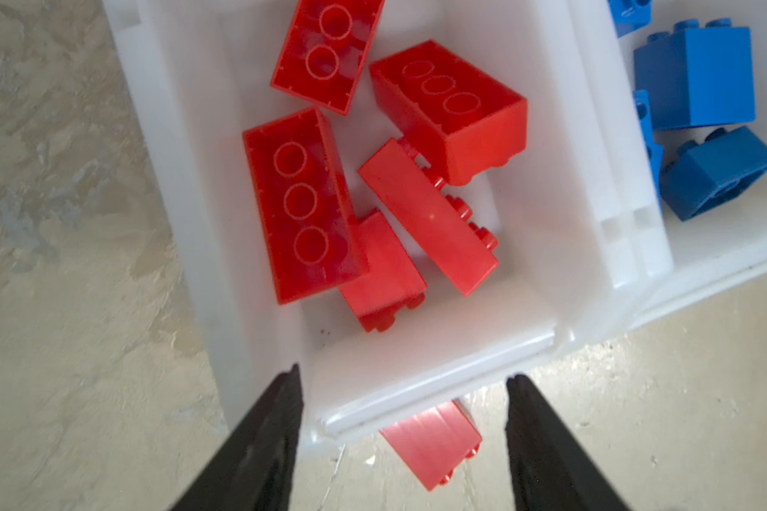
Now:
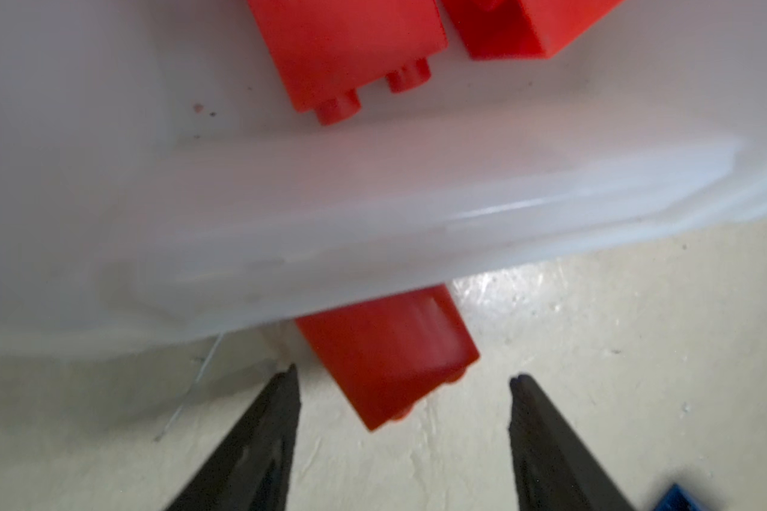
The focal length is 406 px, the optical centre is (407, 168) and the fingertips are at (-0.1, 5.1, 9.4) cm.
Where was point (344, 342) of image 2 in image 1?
[406, 440]
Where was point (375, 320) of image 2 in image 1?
[422, 425]
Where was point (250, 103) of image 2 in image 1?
[344, 324]
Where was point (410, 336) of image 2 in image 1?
[443, 431]
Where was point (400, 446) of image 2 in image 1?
[454, 505]
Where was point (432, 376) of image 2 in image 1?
[460, 452]
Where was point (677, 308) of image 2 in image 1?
[620, 387]
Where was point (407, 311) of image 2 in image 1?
[439, 417]
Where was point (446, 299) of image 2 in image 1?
[461, 406]
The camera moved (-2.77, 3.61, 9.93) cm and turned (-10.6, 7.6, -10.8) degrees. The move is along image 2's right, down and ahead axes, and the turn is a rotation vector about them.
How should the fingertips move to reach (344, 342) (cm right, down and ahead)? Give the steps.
Match in image 1: (406, 440)
Lens distortion: small, but non-square pixels can throw off triangulation
Depth by eye: about 8.9 cm
Right of the camera: about -1.4 cm
Down from the camera: about 3.6 cm
Offset = (right, down, depth) - fingertips = (-1.4, 3.6, 8.9) - (-0.1, 5.1, 9.4) = (-1.3, -1.5, -0.5) cm
Between the fingers? maybe
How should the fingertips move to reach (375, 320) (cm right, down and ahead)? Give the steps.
Match in image 1: (422, 425)
Lens distortion: small, but non-square pixels can throw off triangulation
Depth by eye: about 9.0 cm
Right of the camera: about -0.7 cm
Down from the camera: about 3.2 cm
Offset = (right, down, depth) - fingertips = (-0.7, 3.2, 9.0) - (-0.1, 5.1, 9.4) = (-0.6, -1.9, -0.4) cm
Between the fingers? no
